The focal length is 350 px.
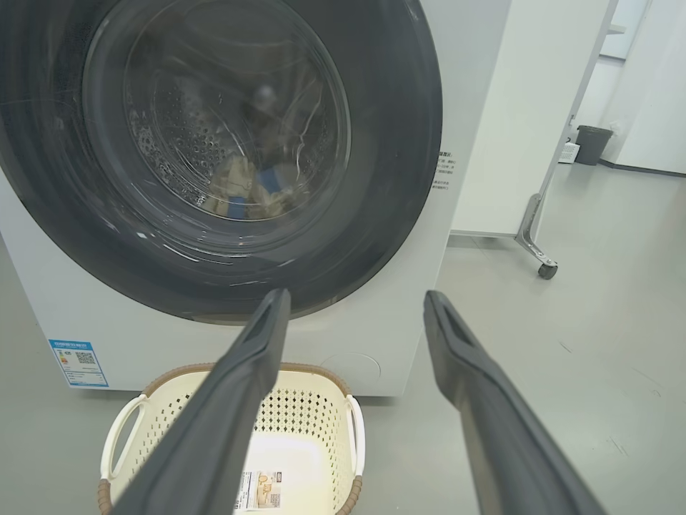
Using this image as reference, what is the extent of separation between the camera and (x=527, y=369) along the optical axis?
0.77m

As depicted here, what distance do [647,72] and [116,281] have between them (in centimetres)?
394.9

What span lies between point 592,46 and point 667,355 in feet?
2.86

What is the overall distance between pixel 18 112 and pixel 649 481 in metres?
1.02

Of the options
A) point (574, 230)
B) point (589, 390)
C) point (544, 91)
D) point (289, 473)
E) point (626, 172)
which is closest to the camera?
point (289, 473)

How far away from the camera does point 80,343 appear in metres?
0.54

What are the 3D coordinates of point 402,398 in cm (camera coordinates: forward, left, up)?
(66.7, -11.4, -26.9)

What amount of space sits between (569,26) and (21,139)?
3.997 feet

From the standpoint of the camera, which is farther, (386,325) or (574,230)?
(574,230)

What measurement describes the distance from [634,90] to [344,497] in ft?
12.76

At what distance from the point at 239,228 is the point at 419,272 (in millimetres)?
261

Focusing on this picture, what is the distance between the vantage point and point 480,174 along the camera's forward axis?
111.2 centimetres

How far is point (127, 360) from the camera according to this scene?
0.56 meters

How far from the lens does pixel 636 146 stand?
297.5cm

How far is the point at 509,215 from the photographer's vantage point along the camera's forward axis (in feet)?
3.96

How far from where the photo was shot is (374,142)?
0.38m

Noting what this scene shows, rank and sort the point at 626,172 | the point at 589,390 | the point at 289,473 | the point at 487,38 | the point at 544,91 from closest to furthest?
the point at 487,38, the point at 289,473, the point at 589,390, the point at 544,91, the point at 626,172

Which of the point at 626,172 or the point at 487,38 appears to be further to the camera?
the point at 626,172

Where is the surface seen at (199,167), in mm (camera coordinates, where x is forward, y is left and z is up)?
(462, 188, 118)

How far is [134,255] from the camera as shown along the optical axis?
0.44 metres

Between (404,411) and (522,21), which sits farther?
(522,21)

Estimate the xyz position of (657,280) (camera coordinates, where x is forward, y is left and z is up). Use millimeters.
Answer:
(1185, -1125, -85)

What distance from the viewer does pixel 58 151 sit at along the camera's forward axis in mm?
381
